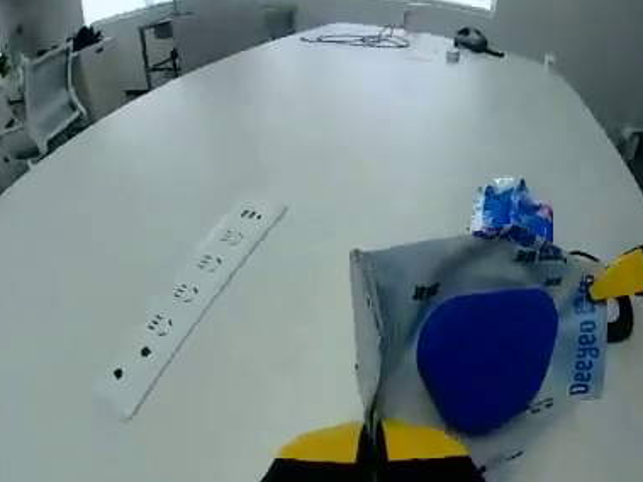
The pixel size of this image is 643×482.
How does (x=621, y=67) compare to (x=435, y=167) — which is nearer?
(x=435, y=167)

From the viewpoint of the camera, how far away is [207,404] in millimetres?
245

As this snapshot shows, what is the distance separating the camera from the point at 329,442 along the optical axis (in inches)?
3.80

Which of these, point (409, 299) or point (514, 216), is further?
point (514, 216)

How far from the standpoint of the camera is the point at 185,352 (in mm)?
280

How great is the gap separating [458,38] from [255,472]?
166.9 centimetres

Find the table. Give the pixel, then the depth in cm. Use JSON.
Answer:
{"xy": [75, 304], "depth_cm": 31.5}

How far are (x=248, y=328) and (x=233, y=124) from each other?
1.435 feet

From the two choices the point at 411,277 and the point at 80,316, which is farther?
the point at 80,316

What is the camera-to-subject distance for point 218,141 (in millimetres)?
563

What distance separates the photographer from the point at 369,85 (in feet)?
2.561

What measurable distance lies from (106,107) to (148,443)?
3251 mm

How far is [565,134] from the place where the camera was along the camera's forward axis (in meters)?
0.653

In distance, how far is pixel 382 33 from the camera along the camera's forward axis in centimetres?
142.8

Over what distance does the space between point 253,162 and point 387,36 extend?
4.000 ft

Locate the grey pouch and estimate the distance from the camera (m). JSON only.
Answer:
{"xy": [482, 353], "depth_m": 0.162}

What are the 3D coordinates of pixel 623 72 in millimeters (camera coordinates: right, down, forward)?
(1836, -1138, 1458)

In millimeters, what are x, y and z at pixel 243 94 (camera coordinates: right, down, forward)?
(-183, -328, 745)

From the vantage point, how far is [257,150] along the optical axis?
0.536 m
